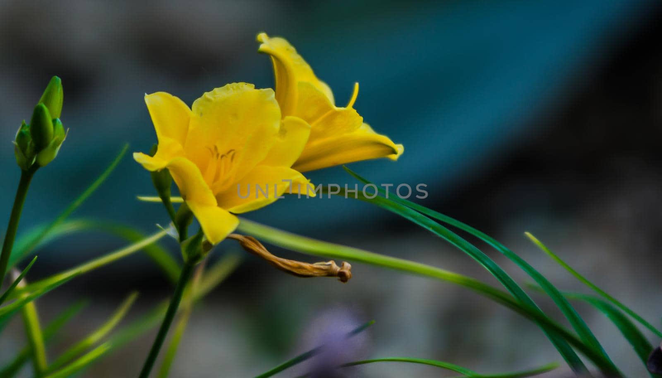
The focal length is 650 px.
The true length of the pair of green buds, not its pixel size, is 3.8 centimeters.
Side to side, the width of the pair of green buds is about 1.8 centimeters.
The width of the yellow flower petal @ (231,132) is 3.5 centimeters.
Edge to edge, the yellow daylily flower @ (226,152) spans 6.7 centimeters.
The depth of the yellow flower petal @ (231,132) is 26.1 centimeters.
